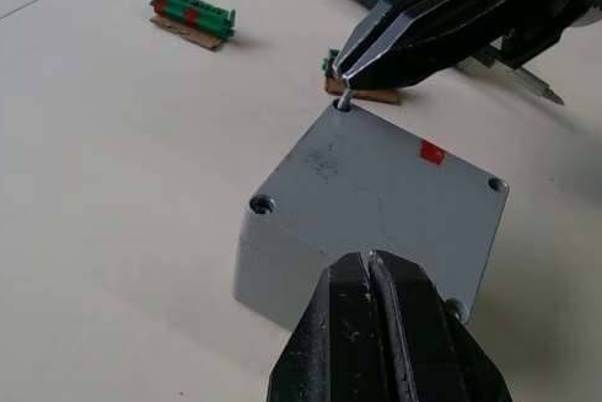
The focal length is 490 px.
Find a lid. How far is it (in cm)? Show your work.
Location: (381, 185)
Edges: (277, 168), (494, 235)
Size in the image = sqrt((494 - 277)**2 + (235 - 168)**2) = 227 px
True size ~ 7.8 cm
Depth = focal length * true size / size in the image = 490 * 7.8 / 227 = 16.8 cm
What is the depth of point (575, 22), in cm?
18.8
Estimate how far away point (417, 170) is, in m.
0.175
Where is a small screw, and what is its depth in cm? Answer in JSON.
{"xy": [347, 96], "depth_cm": 18.4}
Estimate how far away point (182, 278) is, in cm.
19.4
